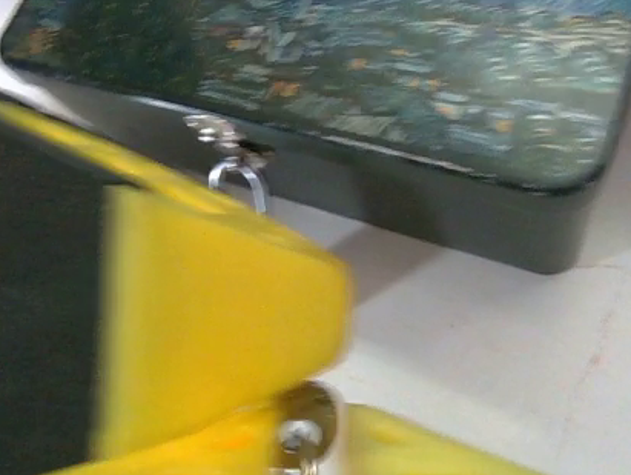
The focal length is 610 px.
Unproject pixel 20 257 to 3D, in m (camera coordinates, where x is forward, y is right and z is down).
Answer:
(0.072, -0.036, 0.002)

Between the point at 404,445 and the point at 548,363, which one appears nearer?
the point at 404,445

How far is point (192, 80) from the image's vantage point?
20.9cm

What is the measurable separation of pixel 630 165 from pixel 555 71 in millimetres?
91

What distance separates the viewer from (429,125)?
6.80 inches

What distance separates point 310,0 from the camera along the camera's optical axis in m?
0.203

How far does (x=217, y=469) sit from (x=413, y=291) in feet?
0.599

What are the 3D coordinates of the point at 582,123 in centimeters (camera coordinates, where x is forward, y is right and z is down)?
(15.8, 7.0, -3.0)

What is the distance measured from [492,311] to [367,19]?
0.388 ft

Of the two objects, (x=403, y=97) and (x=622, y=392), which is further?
(x=622, y=392)

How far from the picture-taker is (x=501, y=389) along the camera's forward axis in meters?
0.224

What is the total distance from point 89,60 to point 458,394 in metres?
0.190

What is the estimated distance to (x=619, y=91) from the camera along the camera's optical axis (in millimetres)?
158

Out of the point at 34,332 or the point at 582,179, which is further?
the point at 582,179

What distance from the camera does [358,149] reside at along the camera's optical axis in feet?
0.585

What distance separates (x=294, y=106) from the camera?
7.50 inches

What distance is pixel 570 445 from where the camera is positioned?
0.211 m
